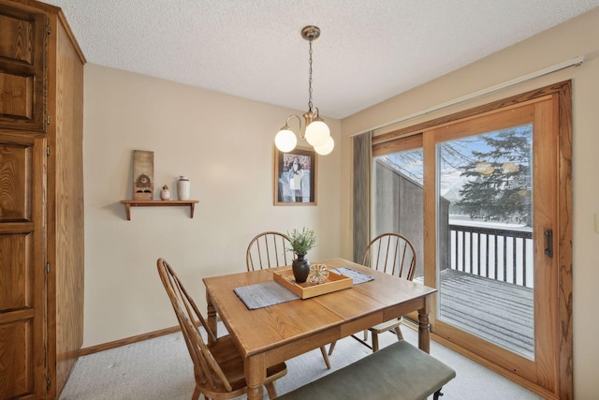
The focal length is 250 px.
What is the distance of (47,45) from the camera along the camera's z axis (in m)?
1.53

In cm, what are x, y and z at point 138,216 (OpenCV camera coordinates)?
(-149, 16, 233)

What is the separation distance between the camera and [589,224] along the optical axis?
61.1 inches

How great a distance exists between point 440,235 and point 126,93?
3.21 m

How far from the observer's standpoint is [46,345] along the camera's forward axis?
1553mm

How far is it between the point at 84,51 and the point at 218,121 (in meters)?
1.14

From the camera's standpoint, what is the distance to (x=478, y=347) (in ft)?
6.81

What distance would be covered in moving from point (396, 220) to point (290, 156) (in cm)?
149

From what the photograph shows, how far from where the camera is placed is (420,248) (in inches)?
104

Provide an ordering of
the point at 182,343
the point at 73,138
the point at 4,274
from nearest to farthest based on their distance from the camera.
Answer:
the point at 4,274 → the point at 73,138 → the point at 182,343

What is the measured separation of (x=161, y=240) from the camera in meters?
2.43

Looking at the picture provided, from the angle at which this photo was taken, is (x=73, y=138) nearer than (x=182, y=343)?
Yes

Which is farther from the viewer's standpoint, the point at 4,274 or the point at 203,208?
the point at 203,208

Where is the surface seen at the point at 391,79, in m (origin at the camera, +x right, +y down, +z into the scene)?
(0.88, -1.16, 2.41)

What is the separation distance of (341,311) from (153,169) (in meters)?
2.12

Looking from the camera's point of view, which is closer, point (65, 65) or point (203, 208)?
point (65, 65)

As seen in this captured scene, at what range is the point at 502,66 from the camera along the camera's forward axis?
1.94m

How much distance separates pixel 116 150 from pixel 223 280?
156 cm

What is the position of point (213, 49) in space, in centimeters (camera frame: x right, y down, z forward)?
(-66, -117, 195)

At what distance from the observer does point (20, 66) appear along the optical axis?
4.81ft

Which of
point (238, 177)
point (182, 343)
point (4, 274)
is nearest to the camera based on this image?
point (4, 274)

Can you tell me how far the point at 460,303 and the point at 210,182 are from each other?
269 centimetres

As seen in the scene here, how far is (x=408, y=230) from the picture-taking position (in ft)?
9.14
